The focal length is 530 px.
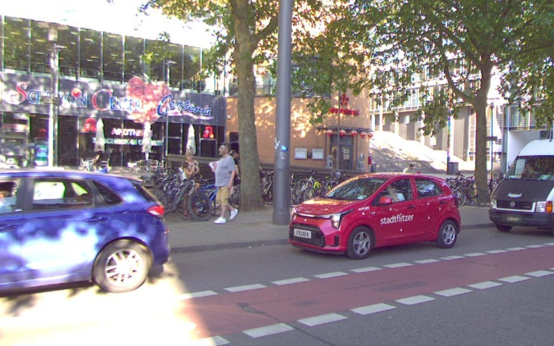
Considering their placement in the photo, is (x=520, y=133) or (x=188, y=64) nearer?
(x=188, y=64)

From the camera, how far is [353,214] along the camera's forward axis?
29.3ft

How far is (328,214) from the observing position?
9027 mm

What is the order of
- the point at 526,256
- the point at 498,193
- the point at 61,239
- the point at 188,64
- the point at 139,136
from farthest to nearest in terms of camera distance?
1. the point at 188,64
2. the point at 139,136
3. the point at 498,193
4. the point at 526,256
5. the point at 61,239

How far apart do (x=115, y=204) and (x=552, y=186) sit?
397 inches

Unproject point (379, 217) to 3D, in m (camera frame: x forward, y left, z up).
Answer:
(9.21, -1.83, -0.75)

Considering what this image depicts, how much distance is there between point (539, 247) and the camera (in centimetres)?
998

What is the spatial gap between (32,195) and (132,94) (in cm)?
3625

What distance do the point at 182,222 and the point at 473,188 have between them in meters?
12.8

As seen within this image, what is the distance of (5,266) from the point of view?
6.09 meters

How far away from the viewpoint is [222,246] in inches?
402

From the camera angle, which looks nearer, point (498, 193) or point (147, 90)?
point (498, 193)

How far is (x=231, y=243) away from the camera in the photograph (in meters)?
10.4

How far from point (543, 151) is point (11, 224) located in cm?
1215

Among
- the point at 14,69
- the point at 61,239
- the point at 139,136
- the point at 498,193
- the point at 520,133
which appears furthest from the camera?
the point at 520,133

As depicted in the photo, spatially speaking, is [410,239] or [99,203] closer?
[99,203]

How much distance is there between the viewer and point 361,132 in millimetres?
42707

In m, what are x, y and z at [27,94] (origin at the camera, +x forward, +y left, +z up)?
(37.72, 16.46, 5.04)

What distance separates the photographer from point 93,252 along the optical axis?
21.4 feet

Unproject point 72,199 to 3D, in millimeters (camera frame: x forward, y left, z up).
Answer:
(6553, 2359, -302)

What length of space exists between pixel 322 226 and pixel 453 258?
7.69 feet

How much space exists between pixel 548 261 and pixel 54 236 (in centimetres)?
742

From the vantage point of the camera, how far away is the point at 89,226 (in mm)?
6556
